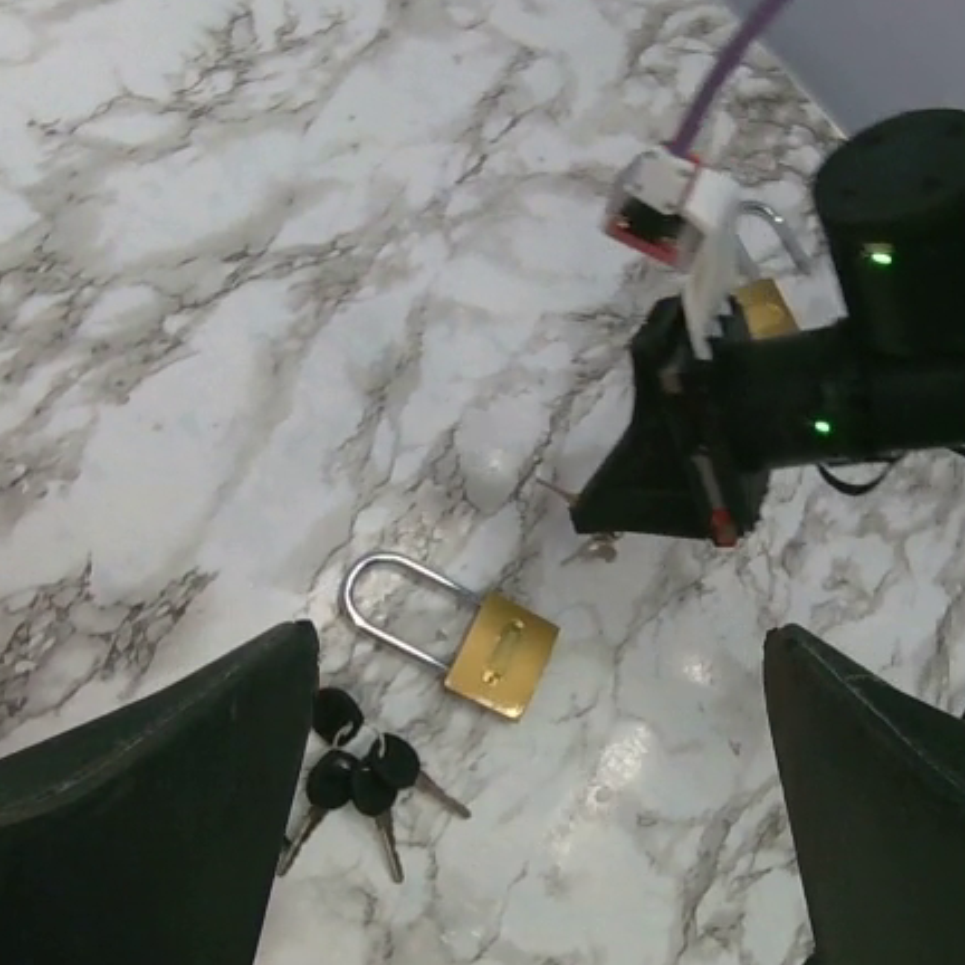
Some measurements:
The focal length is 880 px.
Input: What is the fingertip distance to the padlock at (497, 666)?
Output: 12.4 inches
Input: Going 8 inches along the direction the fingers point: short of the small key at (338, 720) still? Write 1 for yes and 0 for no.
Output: 0
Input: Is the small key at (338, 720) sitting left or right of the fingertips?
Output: left
